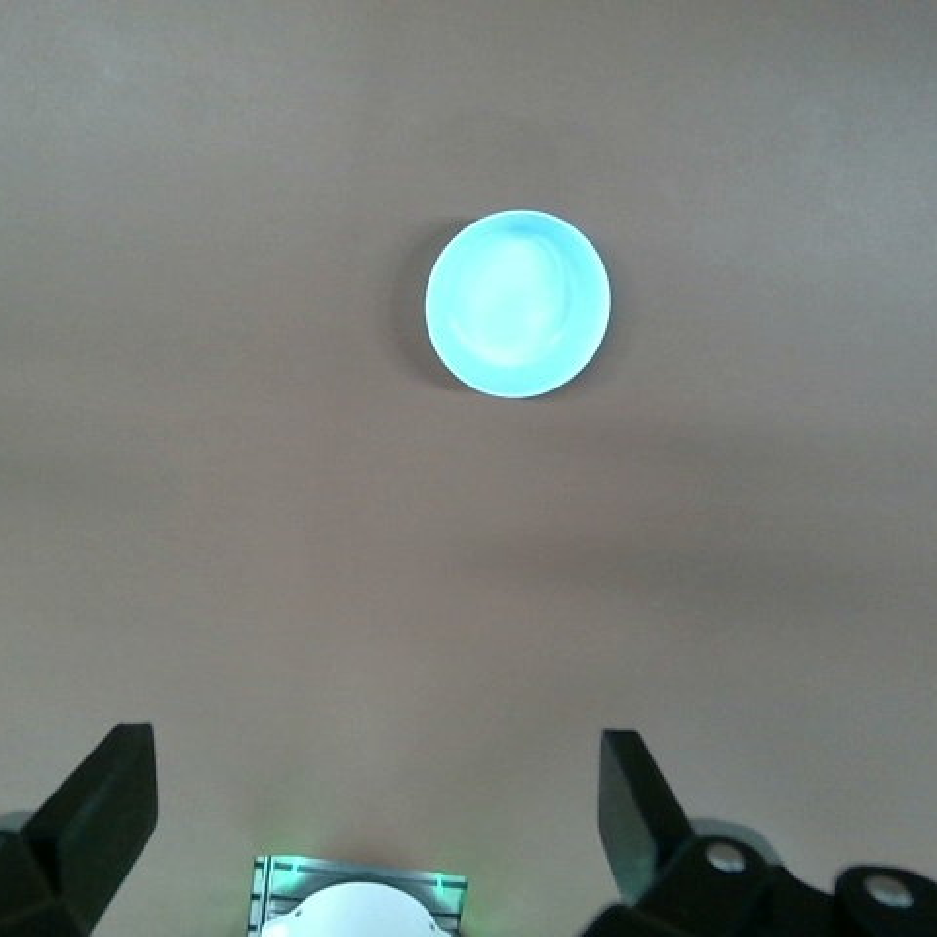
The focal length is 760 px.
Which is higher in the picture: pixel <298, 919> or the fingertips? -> the fingertips
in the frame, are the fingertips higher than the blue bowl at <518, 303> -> no
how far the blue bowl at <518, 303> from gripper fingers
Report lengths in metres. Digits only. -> 0.409
